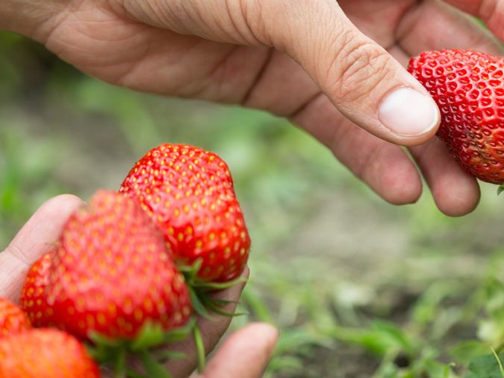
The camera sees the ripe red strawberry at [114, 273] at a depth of 0.44 meters.
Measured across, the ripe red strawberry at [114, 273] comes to 0.04 meters.
